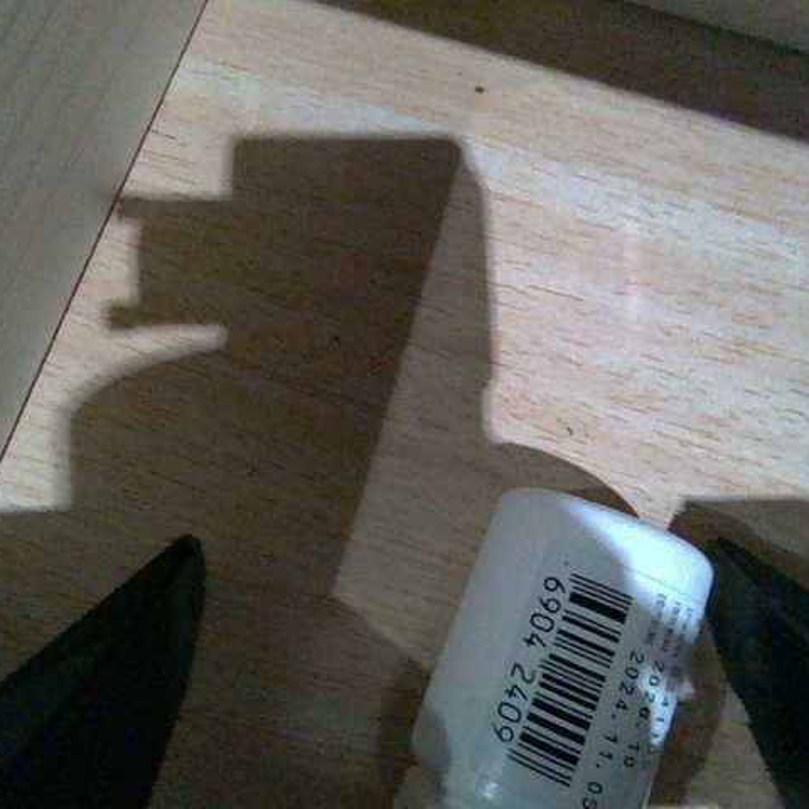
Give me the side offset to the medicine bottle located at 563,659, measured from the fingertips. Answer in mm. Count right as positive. +13
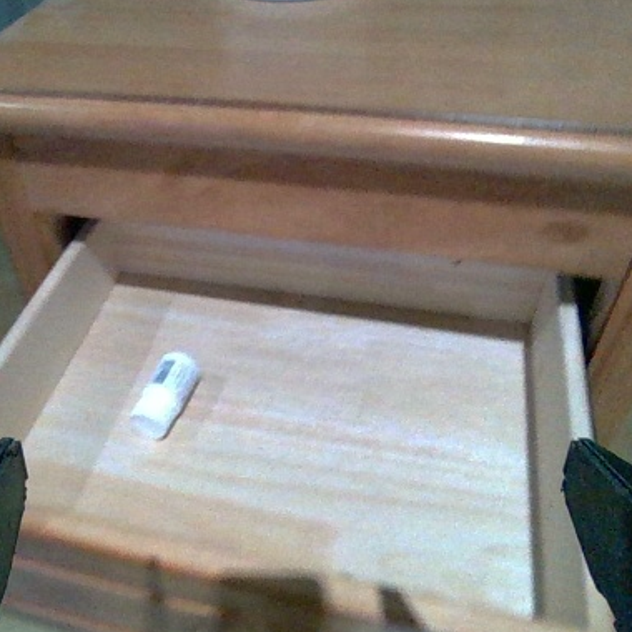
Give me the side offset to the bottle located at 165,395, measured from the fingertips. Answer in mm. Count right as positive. -57
